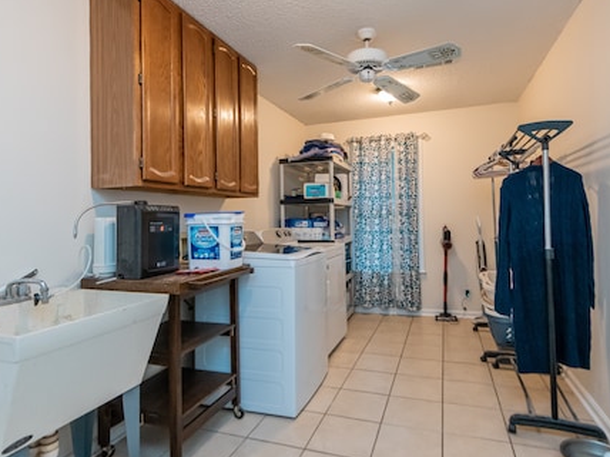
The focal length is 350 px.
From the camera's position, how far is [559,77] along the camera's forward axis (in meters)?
2.36

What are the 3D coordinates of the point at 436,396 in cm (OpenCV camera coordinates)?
(88, 111, 230)

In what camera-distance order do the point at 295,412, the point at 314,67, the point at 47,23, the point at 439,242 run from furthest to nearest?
1. the point at 439,242
2. the point at 314,67
3. the point at 295,412
4. the point at 47,23

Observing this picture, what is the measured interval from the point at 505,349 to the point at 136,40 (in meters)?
3.34

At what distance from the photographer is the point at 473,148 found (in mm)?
3874

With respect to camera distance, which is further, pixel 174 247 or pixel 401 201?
pixel 401 201

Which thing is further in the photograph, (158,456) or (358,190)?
(358,190)

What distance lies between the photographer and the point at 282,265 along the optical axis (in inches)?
85.3

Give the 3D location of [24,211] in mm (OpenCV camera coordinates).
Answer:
(-1230, -80, 1667)

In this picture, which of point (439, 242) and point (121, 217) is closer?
point (121, 217)

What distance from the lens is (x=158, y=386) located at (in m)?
2.05

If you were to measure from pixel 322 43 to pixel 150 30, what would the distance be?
116cm

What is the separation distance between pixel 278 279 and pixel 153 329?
808 mm

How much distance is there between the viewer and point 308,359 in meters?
2.34

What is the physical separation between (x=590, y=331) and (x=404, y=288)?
2277mm

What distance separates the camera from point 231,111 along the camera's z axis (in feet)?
8.52

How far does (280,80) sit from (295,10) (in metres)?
1.07

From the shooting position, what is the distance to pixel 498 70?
2883mm

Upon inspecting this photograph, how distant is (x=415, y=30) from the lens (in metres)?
2.29

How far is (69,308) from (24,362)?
2.07ft

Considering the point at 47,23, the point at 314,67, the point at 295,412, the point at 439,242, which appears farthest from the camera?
the point at 439,242

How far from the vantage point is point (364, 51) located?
6.86ft

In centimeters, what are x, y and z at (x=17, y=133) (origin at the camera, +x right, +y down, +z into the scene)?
(-124, -42, 163)
